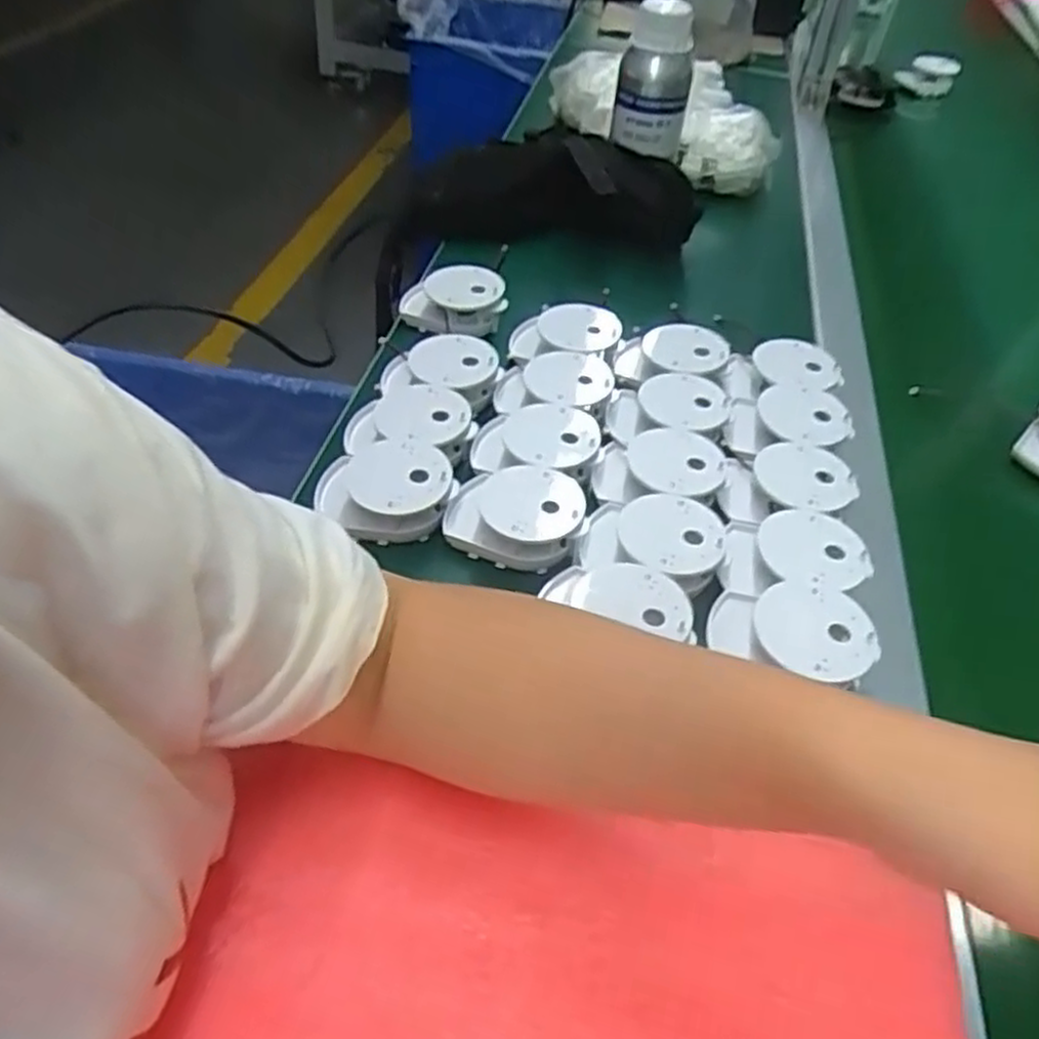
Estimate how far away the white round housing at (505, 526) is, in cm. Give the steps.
Endpoints: (442, 520), (584, 520)
Real span ≈ 8.6 cm
Apparent span = 584 - 442 = 142 px
Focal length ≈ 800 px
Depth = focal length · real span / apparent span = 800 · 8.6 / 142 = 48.5 cm
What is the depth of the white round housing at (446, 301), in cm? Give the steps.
Endpoints: (402, 296), (508, 305)
Real span ≈ 8.7 cm
Apparent span = √((508 - 402)² + (305 - 296)²) = 106 px
Depth = focal length · real span / apparent span = 800 · 8.7 / 106 = 65.7 cm
